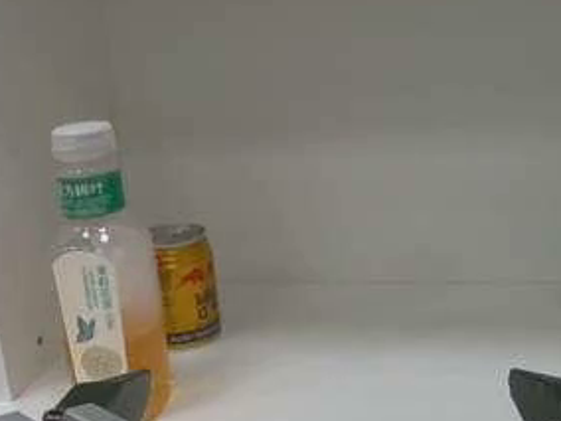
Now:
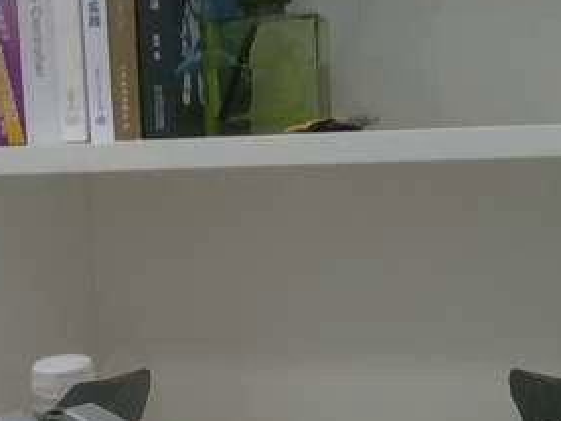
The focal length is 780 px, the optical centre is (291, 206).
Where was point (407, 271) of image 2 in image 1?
[432, 43]
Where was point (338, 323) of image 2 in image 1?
[361, 102]
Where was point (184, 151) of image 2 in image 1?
out of view
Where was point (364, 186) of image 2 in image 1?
out of view
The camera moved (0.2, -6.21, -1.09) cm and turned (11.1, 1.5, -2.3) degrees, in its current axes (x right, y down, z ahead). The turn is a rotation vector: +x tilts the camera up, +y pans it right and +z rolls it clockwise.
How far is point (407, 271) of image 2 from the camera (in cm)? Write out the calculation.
Match in image 1: (432, 43)
Lens distortion: small
Corrected for the turn = (432, 43) rotated by (-11.1, -1.5, 2.3) degrees = (412, 202)
Disparity in y = 202 - 271 = -69 px
Pixels from centre = 202 - 206 = -4 px
Depth = (focal length * move down - pixels from centre * move ahead) / disparity = (780 * (-6.21) - (-4) * (-1.09)) / (-69) = (-4843.8 - 4.36) / (-69) = -4848.16 / (-69) = 70.3 cm
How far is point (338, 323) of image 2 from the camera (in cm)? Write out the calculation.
Match in image 1: (361, 102)
Lens distortion: small
Corrected for the turn = (361, 102) rotated by (-11.1, -1.5, 2.3) degrees = (341, 256)
Disparity in y = 256 - 323 = -67 px
Pixels from centre = 256 - 206 = 50 px
Depth = (focal length * move down - pixels from centre * move ahead) / disparity = (780 * (-6.21) - 50 * (-1.09)) / (-67) = (-4843.8 - (-54.5)) / (-67) = -4789.3 / (-67) = 71.5 cm
